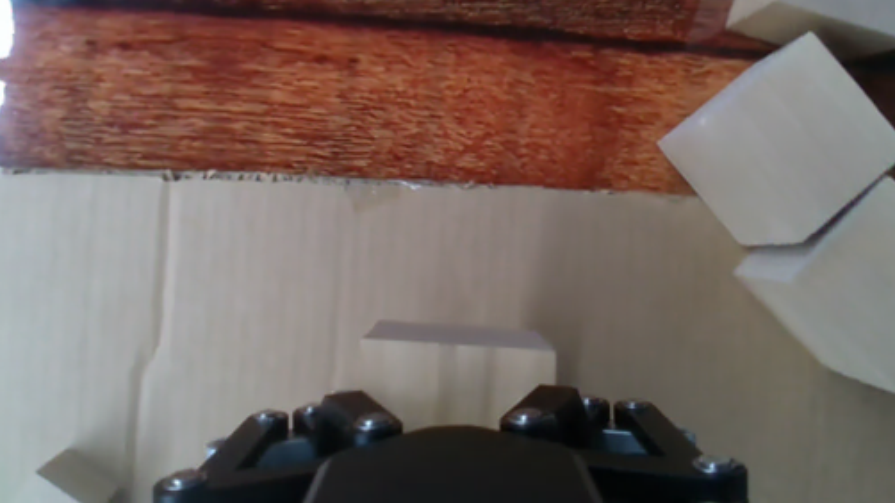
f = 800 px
Prompt: How wide is the block at (787, 145), so I know how far to open the claw, in cm?
Response: About 7.9 centimetres

Prompt: For this image, determine the depth of the plain pale wooden cube at (874, 291). I need it in cm.
Response: About 31.6 centimetres

Prompt: Compute the norm of the vector from the block at (787, 145) to the plain pale wooden cube at (874, 291). I need it in cm.
Response: About 6.6 centimetres

